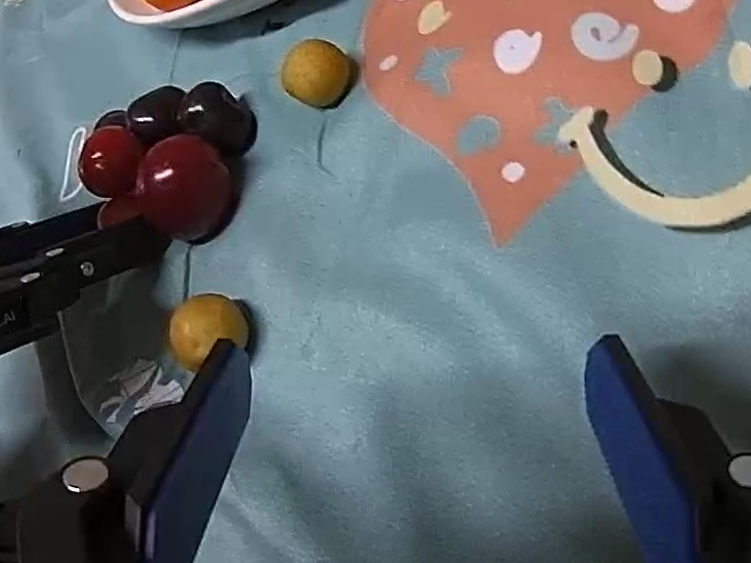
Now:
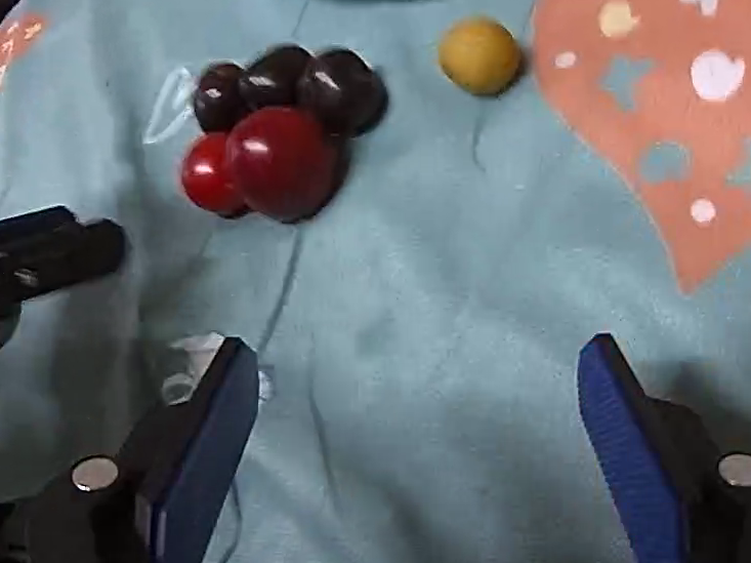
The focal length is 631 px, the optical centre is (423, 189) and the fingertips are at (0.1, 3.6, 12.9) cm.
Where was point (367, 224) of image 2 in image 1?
[241, 235]
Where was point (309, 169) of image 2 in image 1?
[210, 188]
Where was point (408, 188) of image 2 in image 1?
[272, 198]
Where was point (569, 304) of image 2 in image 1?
[407, 274]
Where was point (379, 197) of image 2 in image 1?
[250, 210]
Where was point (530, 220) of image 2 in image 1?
[370, 207]
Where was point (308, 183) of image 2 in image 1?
[210, 202]
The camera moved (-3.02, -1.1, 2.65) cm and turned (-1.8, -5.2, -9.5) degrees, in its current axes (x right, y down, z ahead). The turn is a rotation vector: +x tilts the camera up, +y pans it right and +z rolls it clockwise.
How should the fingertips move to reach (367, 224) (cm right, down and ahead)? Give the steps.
In image 1: (241, 235)
Lens distortion: too large to triangulate
Depth by eye ≈ 20.3 cm
Right of the camera = (x - centre x) * depth / focal length = (367 - 423) * 20.3 / 631 = -1.8 cm
Down from the camera = (y - centre y) * depth / focal length = (224 - 189) * 20.3 / 631 = 1.1 cm
From the fingertips = (right, down, depth) - fingertips = (-1.8, 1.1, 20.3) - (0.1, 3.6, 12.9) = (-1.9, -2.5, 7.4) cm
Between the fingers? no
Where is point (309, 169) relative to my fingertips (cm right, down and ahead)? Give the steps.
In image 1: (210, 188)
Lens distortion: too large to triangulate
Depth by eye ≈ 20.3 cm
Right of the camera = (x - centre x) * depth / focal length = (309 - 423) * 20.3 / 631 = -3.7 cm
Down from the camera = (y - centre y) * depth / focal length = (169 - 189) * 20.3 / 631 = -0.6 cm
From the fingertips = (right, down, depth) - fingertips = (-3.7, -0.6, 20.3) - (0.1, 3.6, 12.9) = (-3.8, -4.2, 7.4) cm
Between the fingers? no
